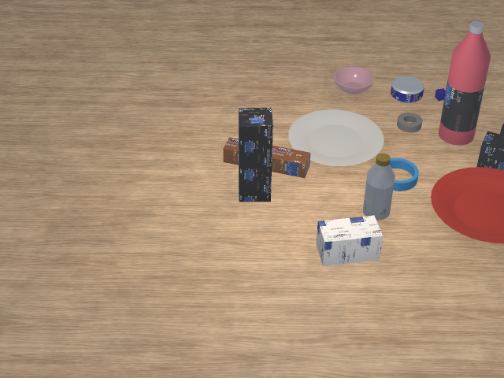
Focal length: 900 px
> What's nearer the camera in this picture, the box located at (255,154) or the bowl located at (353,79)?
In the comparison between the box located at (255,154) and the bowl located at (353,79), the closer to the camera is the box.
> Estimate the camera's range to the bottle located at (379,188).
Along the camera's viewing axis, the bottle located at (379,188) is 1.94 m out.
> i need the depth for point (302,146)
The estimated depth of point (302,146) from the camera is 2.19 m.
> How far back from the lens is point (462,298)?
Point (462,298) appears at a camera distance of 1.82 m.
